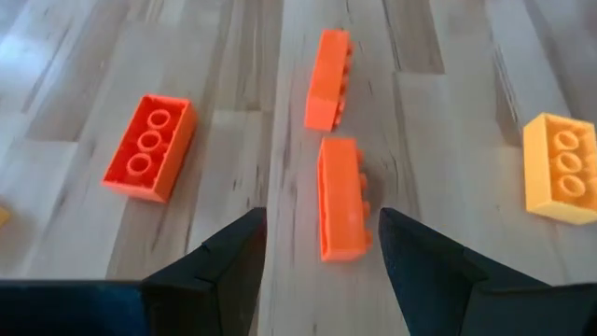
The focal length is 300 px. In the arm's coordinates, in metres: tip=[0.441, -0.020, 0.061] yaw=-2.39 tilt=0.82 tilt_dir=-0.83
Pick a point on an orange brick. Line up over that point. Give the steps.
Orange brick: at (340, 195)
Going straight down, the gripper lands at: (317, 262)
Offset right in the image ~ 0.012 m
Offset up in the image ~ 0.029 m
Image right, in the arm's axes = (cos(yaw), sin(yaw)) = (cos(-2.39), sin(-2.39)) = (-0.731, -0.683)
Image up, in the arm's axes = (-sin(yaw), cos(yaw)) = (0.683, -0.731)
Move = offset right * image right + offset up * image up = 0.012 * (-0.731, -0.683) + 0.029 * (0.683, -0.731) = (0.011, -0.029) m
Target = tip + move = (0.441, -0.020) + (0.011, -0.029) = (0.452, -0.049) m
Distance to move = sqrt(0.011**2 + (-0.029)**2) = 0.031 m
Lined up before moving (within 0.02 m)? 0.031 >= 0.02, so no
